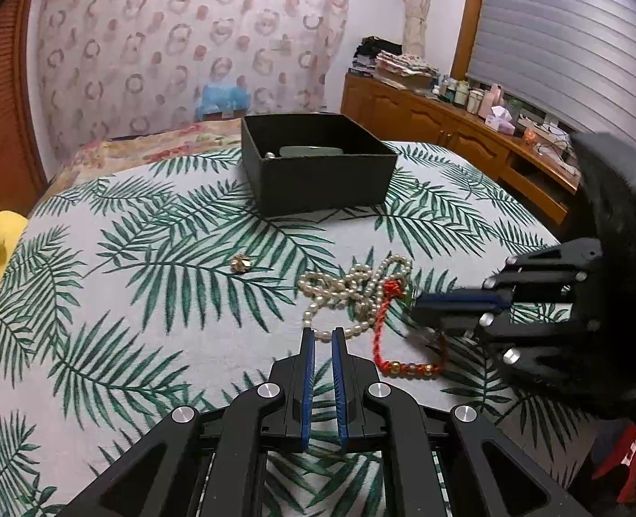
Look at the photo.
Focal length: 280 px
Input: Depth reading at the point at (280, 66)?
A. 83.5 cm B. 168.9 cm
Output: B
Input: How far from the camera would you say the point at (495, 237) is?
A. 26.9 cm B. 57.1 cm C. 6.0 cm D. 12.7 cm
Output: A
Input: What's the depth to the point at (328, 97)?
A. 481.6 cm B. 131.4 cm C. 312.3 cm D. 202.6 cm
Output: D
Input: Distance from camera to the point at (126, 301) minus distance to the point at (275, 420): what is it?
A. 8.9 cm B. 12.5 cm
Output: A
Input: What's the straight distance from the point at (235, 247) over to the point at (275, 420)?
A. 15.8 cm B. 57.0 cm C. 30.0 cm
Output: A
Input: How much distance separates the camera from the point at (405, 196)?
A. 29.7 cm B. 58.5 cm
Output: A
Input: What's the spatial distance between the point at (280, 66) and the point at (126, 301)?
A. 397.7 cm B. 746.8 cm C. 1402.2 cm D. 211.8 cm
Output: D
